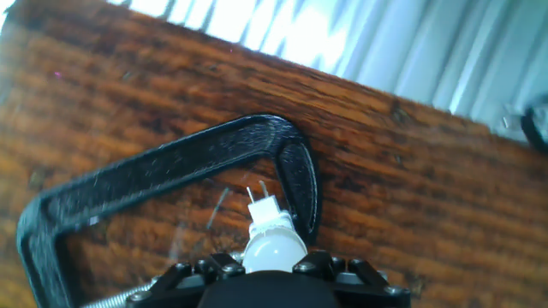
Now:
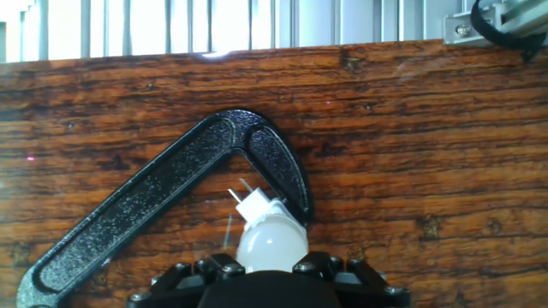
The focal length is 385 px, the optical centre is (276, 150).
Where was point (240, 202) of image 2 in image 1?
[253, 202]
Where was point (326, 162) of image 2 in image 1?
[343, 194]
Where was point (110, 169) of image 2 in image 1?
[148, 128]
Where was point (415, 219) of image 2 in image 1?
[405, 274]
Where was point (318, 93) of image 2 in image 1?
[359, 130]
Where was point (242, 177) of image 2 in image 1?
[263, 180]
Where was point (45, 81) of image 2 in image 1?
[119, 26]
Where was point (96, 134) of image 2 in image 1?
[147, 92]
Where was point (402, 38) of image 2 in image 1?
[453, 110]
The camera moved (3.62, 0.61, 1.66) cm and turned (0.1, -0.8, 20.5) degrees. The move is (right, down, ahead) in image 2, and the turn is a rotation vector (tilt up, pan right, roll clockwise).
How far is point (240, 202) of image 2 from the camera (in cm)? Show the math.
Same point in image 1: (253, 202)
Lens distortion: small
Corrected for the turn = (253, 202) rotated by (-0.1, 0.8, -20.5) degrees = (278, 206)
Parallax in x = 278 - 240 = 38 px
Pixels from centre = 278 - 276 = 2 px
Depth = (focal length * move right - pixels from centre * move ahead) / parallax = (385 * 3.62 - 2 * 1.66) / 38 = (1393.7 - 3.32) / 38 = 1390.38 / 38 = 36.6 cm
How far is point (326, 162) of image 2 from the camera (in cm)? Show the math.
Same point in image 1: (343, 194)
Lens distortion: small
Corrected for the turn = (343, 194) rotated by (-0.1, 0.8, -20.5) degrees = (360, 168)
Parallax in x = 360 - 326 = 34 px
Pixels from centre = 360 - 276 = 84 px
Depth = (focal length * move right - pixels from centre * move ahead) / parallax = (385 * 3.62 - 84 * 1.66) / 34 = (1393.7 - 139.44) / 34 = 1254.26 / 34 = 36.9 cm
